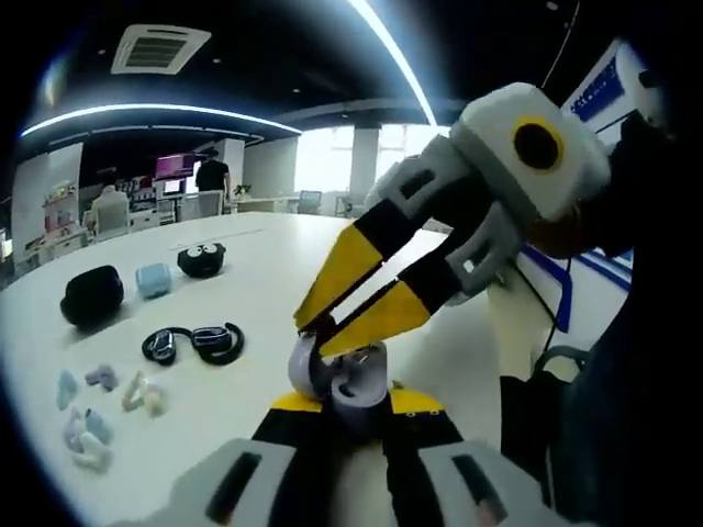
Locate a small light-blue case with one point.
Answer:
(154, 280)

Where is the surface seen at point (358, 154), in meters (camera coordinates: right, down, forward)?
(0.058, -2.720, 4.636)

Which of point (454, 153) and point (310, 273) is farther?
point (310, 273)

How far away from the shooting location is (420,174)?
10.8 centimetres

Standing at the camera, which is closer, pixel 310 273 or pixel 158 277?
pixel 158 277

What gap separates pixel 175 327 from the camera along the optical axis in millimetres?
145

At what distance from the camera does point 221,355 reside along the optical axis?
0.133 meters

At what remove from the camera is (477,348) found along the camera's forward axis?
170mm

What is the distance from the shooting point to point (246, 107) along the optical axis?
10.847 feet

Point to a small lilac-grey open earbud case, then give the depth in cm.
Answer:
(335, 379), 9.0 cm

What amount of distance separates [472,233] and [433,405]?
0.087 m

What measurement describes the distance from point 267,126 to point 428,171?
632.6 centimetres

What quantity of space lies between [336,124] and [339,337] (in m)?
5.890

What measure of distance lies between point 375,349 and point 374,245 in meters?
0.050

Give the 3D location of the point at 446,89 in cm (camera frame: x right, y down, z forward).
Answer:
(143.6, -297.7, 256.8)

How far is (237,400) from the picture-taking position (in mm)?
107

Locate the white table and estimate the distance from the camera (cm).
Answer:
[253, 275], 29.0 cm

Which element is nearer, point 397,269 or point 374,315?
point 374,315

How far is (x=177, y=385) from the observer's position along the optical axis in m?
0.102

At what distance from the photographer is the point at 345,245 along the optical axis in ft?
0.315

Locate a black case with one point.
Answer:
(91,294)
